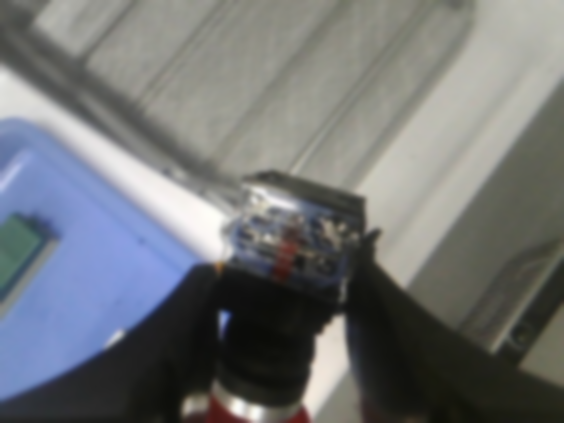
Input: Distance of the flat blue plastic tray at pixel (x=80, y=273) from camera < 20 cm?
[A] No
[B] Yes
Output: A
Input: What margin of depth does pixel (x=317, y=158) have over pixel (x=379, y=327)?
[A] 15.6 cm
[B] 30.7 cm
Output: B
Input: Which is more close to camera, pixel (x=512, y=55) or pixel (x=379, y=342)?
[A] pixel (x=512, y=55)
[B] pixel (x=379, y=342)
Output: B
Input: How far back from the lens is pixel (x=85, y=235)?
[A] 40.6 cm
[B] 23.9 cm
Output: A
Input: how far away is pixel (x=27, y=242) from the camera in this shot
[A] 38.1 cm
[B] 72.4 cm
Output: A
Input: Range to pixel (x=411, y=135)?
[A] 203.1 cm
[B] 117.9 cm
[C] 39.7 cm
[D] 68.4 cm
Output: C
